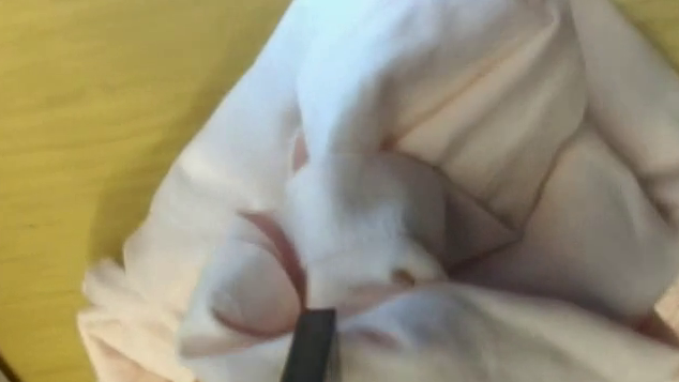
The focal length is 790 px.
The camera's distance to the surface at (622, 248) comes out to 7.8 in.
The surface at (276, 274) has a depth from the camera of 7.5 in.
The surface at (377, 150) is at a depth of 7.4 in.
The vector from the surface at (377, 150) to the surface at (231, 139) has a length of 2.2 in.
